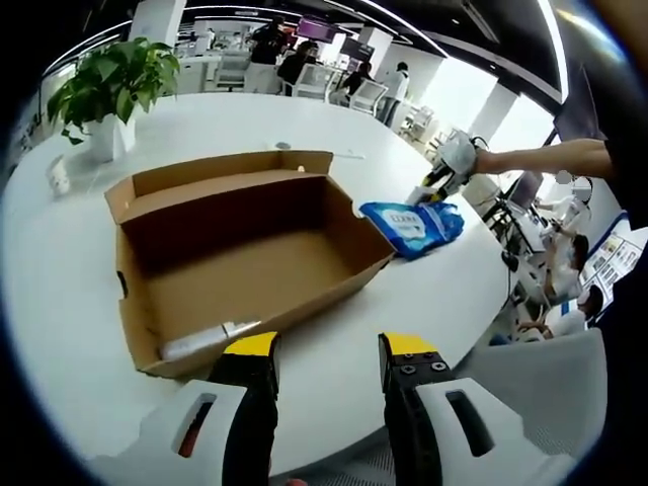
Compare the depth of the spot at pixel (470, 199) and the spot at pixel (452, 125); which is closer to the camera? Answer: The spot at pixel (470, 199).
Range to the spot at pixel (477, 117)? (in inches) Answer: Looks like 135.5 inches.
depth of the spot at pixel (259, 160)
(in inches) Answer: About 14.7 inches from the camera.
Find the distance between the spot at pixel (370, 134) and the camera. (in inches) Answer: Estimated at 32.1 inches.
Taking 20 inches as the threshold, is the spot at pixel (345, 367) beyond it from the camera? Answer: no
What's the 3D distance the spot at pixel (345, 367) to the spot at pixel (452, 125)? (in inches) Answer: approx 215.0 inches
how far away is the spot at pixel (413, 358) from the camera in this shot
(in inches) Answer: Looks like 3.2 inches.
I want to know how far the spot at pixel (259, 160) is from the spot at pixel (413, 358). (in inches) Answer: Around 15.7 inches.
